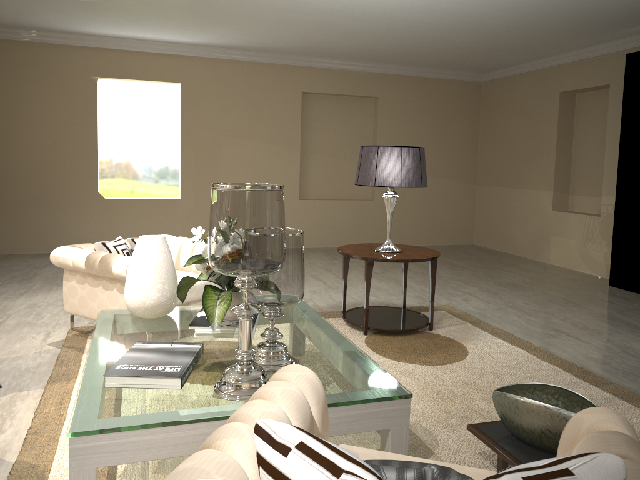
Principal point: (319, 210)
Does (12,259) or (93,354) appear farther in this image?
(93,354)

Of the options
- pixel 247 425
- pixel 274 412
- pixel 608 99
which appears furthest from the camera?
pixel 608 99

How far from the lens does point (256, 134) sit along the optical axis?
6.68 meters

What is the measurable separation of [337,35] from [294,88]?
1.27 meters

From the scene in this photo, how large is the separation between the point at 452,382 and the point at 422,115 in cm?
513

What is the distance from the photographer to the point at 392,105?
7198 millimetres

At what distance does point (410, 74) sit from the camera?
7.20 m

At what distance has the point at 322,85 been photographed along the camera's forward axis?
6879 millimetres

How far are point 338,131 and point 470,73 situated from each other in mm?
2001

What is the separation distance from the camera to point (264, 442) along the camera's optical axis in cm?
99

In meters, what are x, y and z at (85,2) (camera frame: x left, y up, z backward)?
(2.00, 1.77, -4.72)

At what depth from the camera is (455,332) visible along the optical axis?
3542mm

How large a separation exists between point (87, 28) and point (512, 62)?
4833 mm

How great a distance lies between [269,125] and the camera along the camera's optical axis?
6713 mm

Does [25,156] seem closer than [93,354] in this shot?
Yes

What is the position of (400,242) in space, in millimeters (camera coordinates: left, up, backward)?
(-1083, -426, -7409)

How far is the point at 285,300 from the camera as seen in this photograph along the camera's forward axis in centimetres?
197

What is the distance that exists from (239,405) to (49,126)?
4.22 meters

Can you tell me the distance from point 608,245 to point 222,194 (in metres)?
5.02

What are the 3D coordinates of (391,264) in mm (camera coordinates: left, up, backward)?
(-775, -588, -5992)

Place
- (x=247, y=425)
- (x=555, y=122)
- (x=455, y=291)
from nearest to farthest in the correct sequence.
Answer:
(x=247, y=425), (x=455, y=291), (x=555, y=122)

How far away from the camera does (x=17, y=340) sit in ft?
10.5

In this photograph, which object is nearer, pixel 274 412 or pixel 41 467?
pixel 274 412
